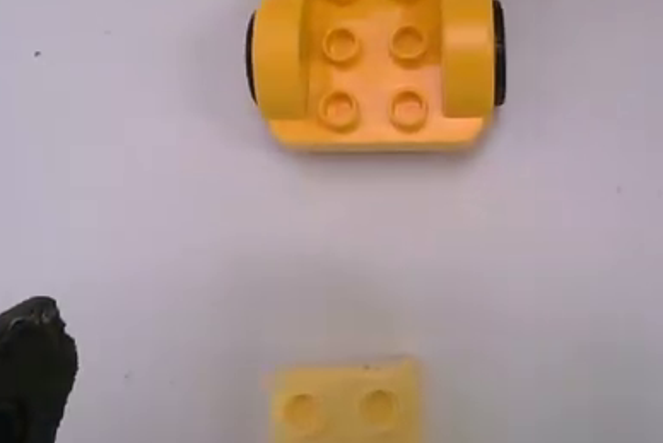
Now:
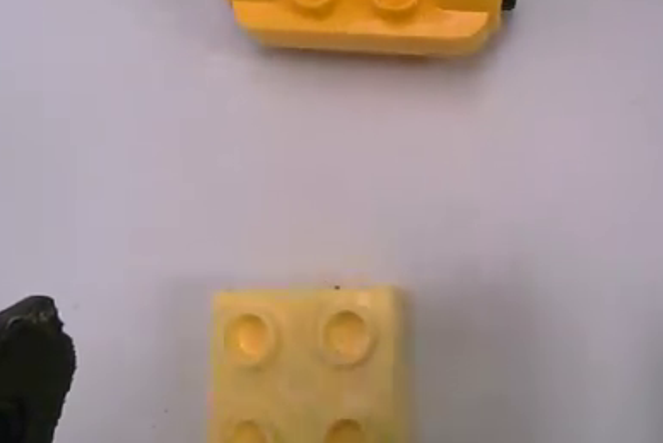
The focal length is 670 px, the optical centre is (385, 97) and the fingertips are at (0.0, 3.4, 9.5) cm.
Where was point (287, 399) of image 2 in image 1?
out of view
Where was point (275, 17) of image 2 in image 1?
[308, 133]
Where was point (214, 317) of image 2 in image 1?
[271, 397]
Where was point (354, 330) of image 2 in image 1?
[385, 405]
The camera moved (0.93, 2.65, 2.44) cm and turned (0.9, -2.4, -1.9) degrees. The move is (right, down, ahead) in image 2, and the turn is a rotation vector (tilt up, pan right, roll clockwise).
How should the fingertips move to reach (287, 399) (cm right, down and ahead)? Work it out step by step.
Match in image 1: out of view, so can't triangulate
Estimated depth ≈ 11.1 cm
Right of the camera = (x - centre x) × depth / focal length = (287 - 385) × 11.1 / 670 = -1.6 cm
Down from the camera = (y - centre y) × depth / focal length = (399 - 97) × 11.1 / 670 = 5.0 cm
Offset = (right, down, depth) - fingertips = (-1.6, 5.0, 11.1) - (0.0, 3.4, 9.5) = (-1.6, 1.6, 1.6) cm
Would closing now pinch that exact spot? no
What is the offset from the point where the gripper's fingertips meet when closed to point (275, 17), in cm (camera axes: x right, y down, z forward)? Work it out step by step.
Match in image 1: (308, 133)
Lens distortion: small
Without the rotation = (308, 133) rotated by (-0.9, 2.4, 1.9) degrees = (335, 141)
Parallax in y = 141 - 17 = 124 px
Pixels from centre = 141 - 97 = 44 px
Depth = (focal length × move down - pixels from centre × move ahead) / parallax = (670 × 2.65 - 44 × 2.44) / 124 = (1775.5 - 107.36) / 124 = 1668.14 / 124 = 13.5 cm
Right of the camera = (x - centre x) × depth / focal length = (275 - 385) × 13.5 / 670 = -2.2 cm
Down from the camera = (y - centre y) × depth / focal length = (17 - 97) × 13.5 / 670 = -1.6 cm
Offset = (right, down, depth) - fingertips = (-2.2, -1.6, 13.5) - (0.0, 3.4, 9.5) = (-2.2, -5.0, 4.0) cm
Would closing now pinch that exact spot? no
